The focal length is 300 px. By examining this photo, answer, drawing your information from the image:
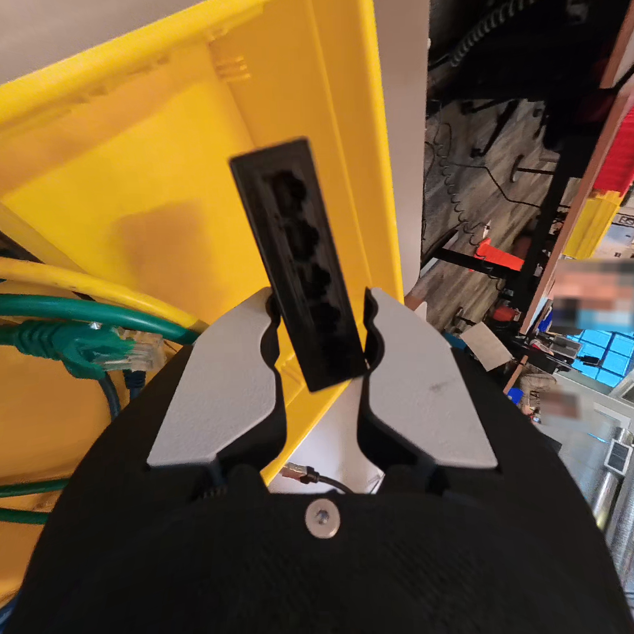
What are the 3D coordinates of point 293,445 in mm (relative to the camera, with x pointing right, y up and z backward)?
(-15, -89, -209)

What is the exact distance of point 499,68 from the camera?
4.299ft

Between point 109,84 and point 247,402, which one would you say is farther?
point 109,84

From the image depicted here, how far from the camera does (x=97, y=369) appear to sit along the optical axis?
9.0 centimetres

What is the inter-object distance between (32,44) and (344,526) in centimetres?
20.5

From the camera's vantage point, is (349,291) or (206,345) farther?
(349,291)

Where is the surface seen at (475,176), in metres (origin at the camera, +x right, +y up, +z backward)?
(1.204, 1.058, -2.203)

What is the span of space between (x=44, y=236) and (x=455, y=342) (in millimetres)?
3432

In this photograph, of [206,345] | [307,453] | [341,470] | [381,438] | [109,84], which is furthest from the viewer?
[341,470]

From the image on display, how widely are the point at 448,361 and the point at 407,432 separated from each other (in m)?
0.029

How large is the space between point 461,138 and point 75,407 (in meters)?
2.229

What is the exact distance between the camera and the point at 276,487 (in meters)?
0.406

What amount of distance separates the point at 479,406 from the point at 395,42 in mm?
321

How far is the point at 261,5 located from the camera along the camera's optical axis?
0.285ft

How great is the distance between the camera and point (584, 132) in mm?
1068

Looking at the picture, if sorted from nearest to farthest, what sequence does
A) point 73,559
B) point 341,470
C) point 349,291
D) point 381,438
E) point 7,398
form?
point 73,559
point 381,438
point 7,398
point 349,291
point 341,470

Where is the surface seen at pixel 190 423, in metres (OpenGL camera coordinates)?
(-0.029, -0.025, -0.071)

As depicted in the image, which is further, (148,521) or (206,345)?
(206,345)

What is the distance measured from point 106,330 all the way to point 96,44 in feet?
0.463

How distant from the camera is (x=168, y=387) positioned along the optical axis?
3.15 inches

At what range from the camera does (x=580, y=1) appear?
112.3 centimetres

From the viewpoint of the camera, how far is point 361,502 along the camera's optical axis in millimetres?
53

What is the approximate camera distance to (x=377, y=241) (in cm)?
19.8
